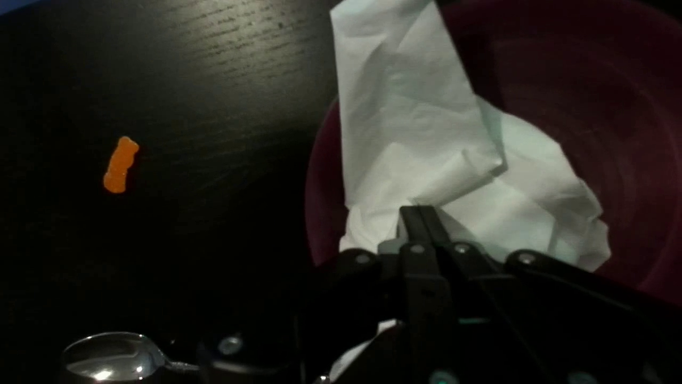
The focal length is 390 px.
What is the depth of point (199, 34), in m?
0.201
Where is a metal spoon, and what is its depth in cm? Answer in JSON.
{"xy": [114, 356], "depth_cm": 23.5}
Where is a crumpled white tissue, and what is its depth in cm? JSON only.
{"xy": [409, 128], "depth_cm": 16.7}
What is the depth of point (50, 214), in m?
0.240
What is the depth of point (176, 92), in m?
0.209
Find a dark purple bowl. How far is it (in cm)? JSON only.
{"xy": [628, 155], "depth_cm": 17.3}
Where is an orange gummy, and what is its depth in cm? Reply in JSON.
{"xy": [120, 166], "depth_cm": 22.4}
